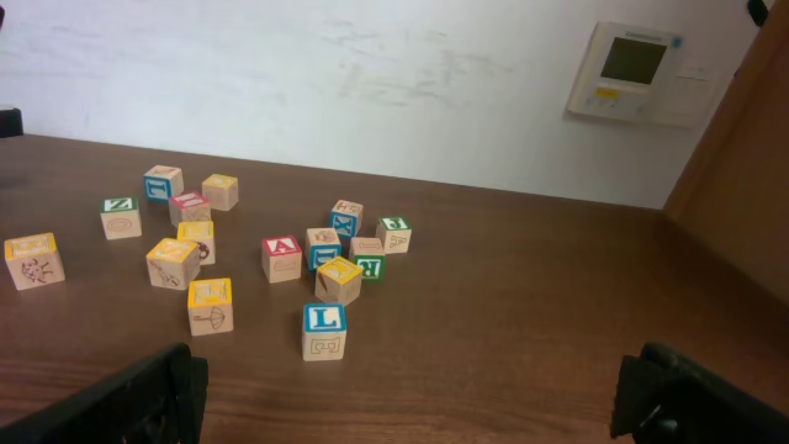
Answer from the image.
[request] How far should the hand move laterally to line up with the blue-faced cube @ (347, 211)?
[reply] Estimate: 5.2 cm to the left.
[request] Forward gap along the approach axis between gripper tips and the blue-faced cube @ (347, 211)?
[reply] Around 34.2 cm forward.
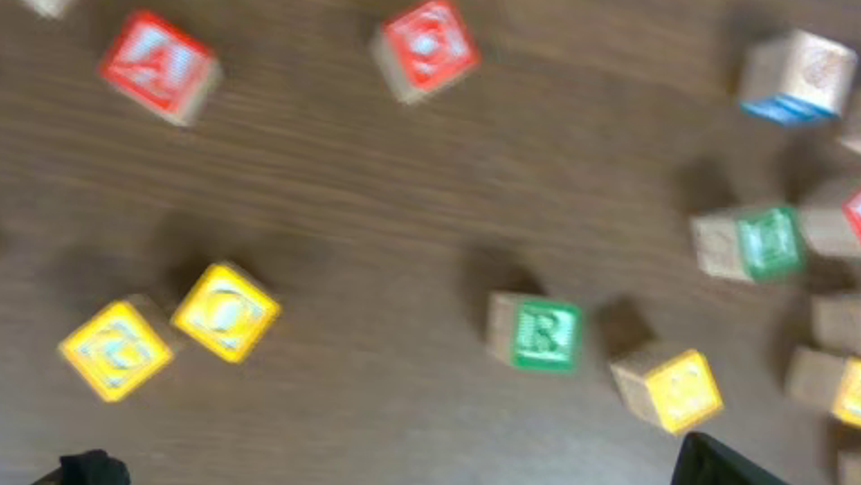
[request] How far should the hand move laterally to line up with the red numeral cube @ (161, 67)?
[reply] Estimate: 8.5 cm to the left.
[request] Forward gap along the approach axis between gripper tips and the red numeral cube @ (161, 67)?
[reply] Around 16.8 cm forward.
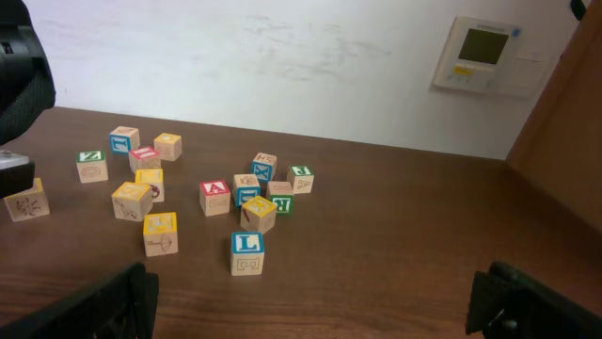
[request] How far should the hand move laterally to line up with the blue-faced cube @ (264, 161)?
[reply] Estimate: 5.2 cm to the left.
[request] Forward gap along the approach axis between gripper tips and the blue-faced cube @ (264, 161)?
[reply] Around 34.2 cm forward.
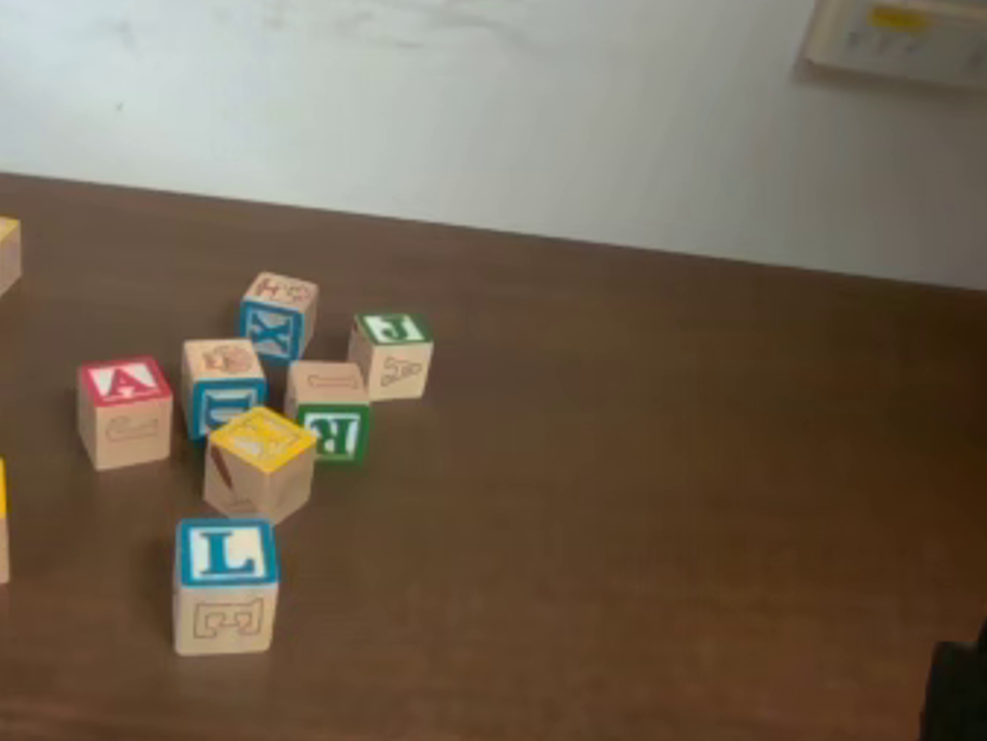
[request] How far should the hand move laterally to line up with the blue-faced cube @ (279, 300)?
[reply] Estimate: 5.2 cm to the left.
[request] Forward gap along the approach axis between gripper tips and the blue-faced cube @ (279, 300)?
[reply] Around 34.2 cm forward.
